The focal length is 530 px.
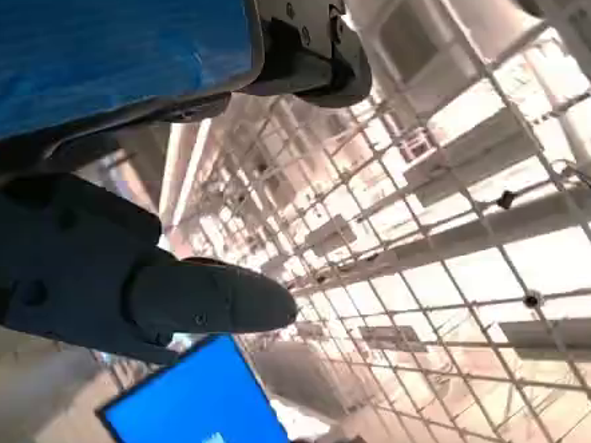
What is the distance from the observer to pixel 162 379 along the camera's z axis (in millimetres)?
1152

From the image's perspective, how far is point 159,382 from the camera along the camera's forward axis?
45.19 inches

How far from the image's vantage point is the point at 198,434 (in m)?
1.174

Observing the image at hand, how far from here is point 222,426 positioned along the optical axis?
3.935 ft
